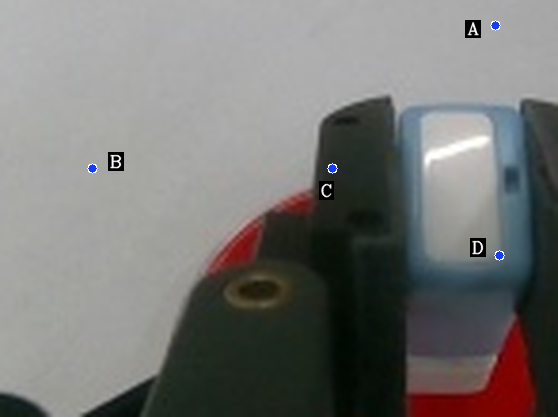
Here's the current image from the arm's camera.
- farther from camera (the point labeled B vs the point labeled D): The point labeled B
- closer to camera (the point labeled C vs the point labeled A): The point labeled C
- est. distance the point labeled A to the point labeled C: 5.0 inches
